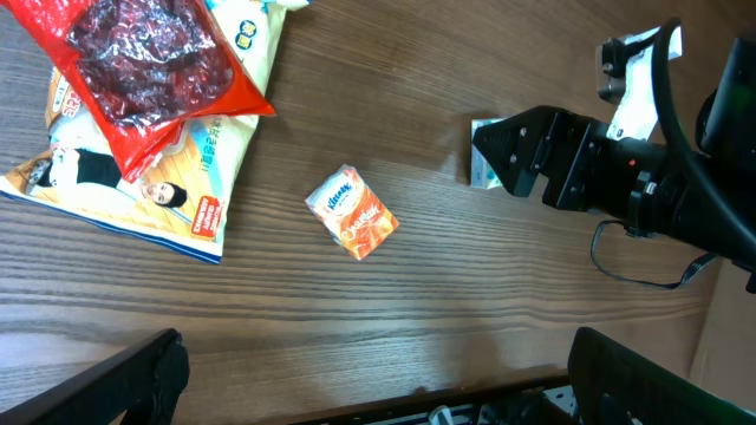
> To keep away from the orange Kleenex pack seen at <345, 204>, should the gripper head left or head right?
right
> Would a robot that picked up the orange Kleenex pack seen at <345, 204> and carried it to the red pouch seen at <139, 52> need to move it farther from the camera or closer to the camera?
closer
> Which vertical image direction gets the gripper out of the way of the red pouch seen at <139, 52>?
down
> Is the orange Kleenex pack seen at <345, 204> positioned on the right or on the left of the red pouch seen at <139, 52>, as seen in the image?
right
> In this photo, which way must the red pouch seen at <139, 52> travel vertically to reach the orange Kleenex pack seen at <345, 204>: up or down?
down
